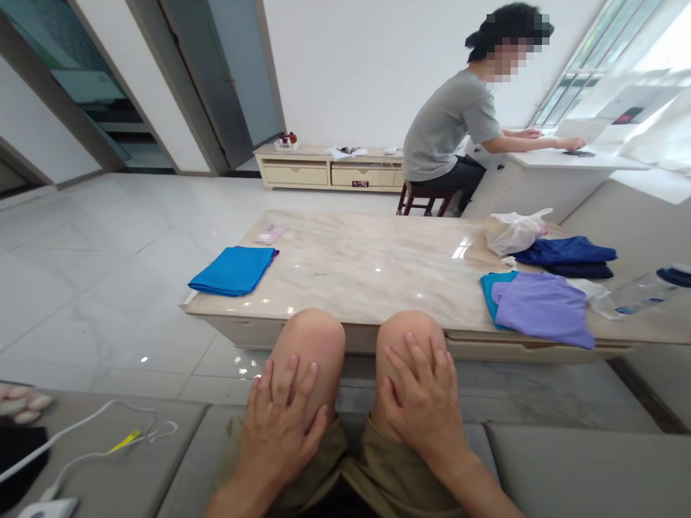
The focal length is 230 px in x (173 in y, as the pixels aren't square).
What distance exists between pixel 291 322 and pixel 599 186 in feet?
4.904

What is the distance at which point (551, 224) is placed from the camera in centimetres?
114.8

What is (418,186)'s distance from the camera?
1.370m

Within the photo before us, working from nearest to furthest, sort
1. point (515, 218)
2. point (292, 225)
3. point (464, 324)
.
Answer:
point (464, 324) < point (515, 218) < point (292, 225)

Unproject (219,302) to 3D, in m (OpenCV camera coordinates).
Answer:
(-0.354, 0.164, 0.651)

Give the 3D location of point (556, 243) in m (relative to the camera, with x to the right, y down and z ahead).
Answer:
(0.738, -0.071, 0.817)

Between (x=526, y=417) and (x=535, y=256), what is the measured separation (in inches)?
28.74

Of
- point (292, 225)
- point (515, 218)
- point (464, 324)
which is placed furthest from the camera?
point (292, 225)

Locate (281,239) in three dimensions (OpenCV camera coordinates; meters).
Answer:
(-0.249, -0.099, 0.911)

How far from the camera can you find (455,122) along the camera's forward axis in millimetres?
1063

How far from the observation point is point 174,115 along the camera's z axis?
6.880ft

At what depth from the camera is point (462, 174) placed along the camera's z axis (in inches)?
52.75

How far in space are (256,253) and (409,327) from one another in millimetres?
614

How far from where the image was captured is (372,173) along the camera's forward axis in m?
2.073

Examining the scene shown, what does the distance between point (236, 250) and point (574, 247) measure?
116.4cm

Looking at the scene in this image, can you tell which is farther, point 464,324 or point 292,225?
point 292,225

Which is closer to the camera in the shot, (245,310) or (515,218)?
(245,310)

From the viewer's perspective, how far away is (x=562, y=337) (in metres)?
0.534

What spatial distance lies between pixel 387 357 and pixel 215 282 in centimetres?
55.7

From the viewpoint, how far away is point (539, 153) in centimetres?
108.1

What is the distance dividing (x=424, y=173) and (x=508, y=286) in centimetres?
94.2

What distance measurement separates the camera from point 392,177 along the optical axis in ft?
6.922
